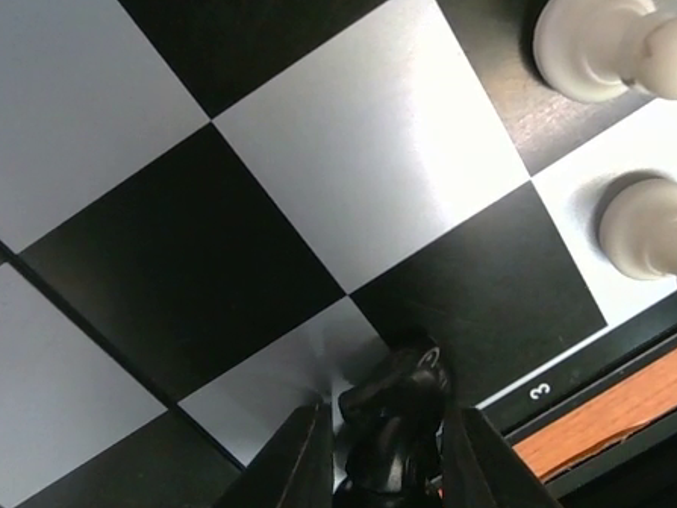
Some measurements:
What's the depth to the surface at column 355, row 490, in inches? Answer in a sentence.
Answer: The surface at column 355, row 490 lies at roughly 3.7 in from the camera.
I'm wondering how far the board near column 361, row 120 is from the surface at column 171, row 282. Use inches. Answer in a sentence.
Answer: A string stretched from the surface at column 171, row 282 to the board near column 361, row 120 would measure 1.4 in.
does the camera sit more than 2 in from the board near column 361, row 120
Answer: Yes
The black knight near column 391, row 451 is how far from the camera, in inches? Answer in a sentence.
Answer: The distance between the camera and the black knight near column 391, row 451 comes out to 3.6 in.
